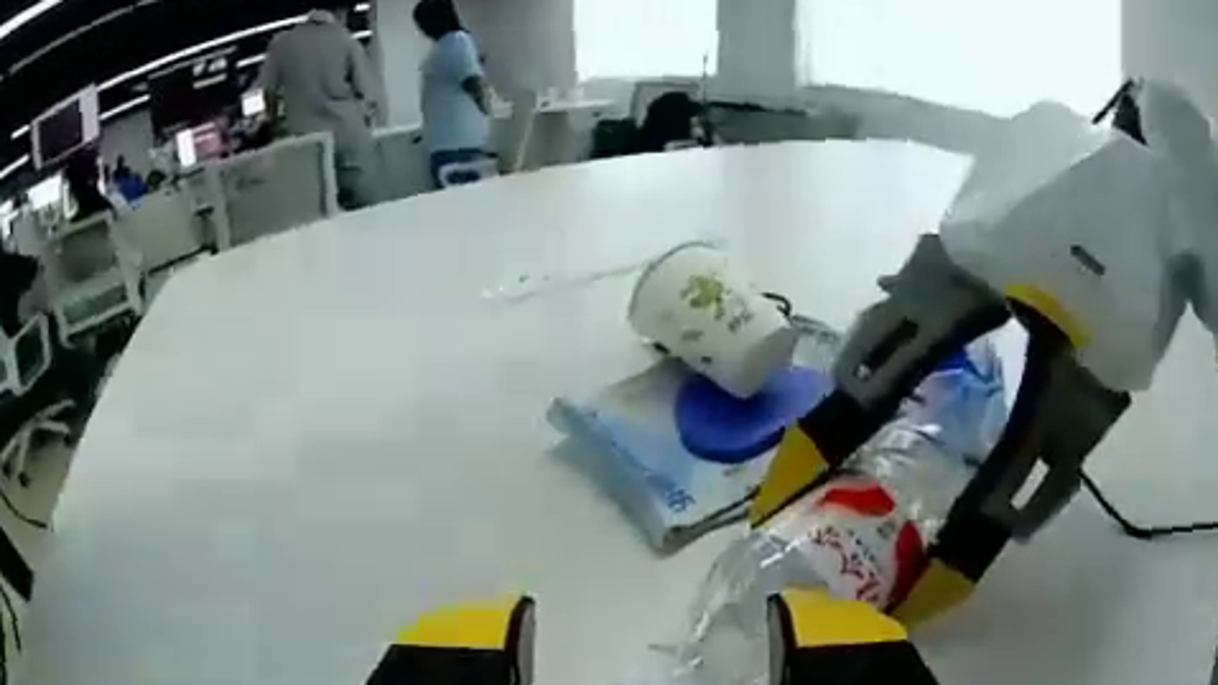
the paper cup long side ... 9.9 cm
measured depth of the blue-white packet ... 27.3 cm
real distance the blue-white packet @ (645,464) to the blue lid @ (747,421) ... 6.5 cm
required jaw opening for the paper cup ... 5.8 cm
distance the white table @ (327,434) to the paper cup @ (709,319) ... 24.9 cm
